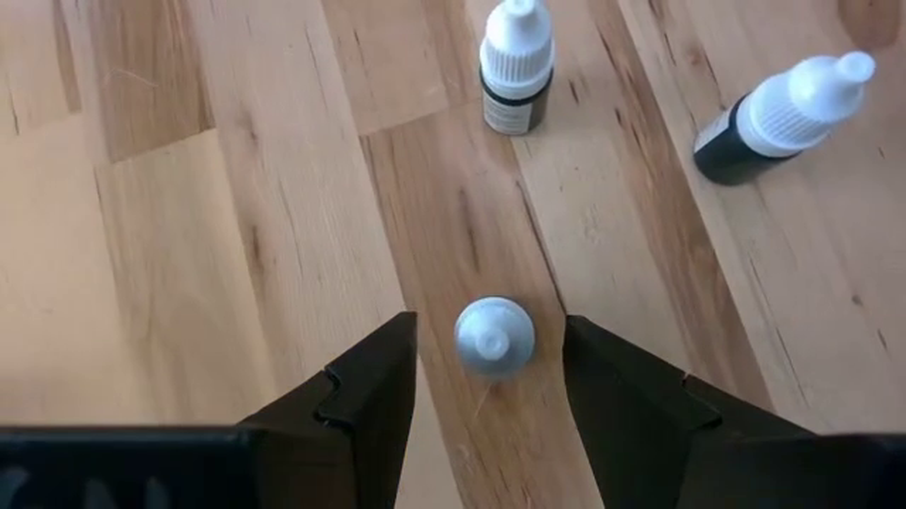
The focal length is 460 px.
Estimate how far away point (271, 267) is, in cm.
14.1
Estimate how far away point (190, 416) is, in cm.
13.9
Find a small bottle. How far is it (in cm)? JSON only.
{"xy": [782, 119], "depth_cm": 9.5}
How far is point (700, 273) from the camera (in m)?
0.128
